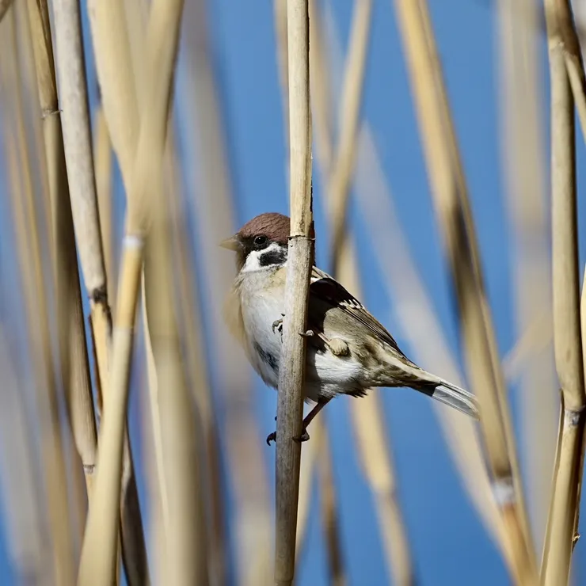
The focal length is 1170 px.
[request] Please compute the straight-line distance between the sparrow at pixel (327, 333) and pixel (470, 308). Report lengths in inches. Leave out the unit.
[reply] 4.4
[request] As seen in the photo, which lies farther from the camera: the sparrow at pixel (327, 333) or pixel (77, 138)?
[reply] sparrow at pixel (327, 333)
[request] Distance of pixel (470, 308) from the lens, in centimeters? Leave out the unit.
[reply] 37.4
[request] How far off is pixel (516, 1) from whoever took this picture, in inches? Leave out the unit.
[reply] 16.4
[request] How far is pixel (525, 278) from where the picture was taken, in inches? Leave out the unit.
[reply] 17.1
